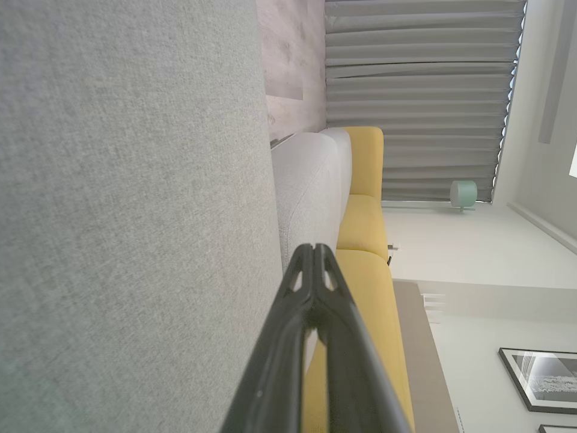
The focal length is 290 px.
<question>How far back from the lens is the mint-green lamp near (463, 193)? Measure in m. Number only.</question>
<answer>2.981</answer>
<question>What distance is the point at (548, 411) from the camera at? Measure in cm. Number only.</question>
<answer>124.2</answer>
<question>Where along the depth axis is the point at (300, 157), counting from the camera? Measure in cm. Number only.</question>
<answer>102.7</answer>
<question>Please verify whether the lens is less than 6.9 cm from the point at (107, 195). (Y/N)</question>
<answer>N.</answer>
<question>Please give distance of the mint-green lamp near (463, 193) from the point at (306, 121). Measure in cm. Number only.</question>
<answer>188.6</answer>
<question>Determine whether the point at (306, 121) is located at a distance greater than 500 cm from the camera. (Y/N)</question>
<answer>N.</answer>
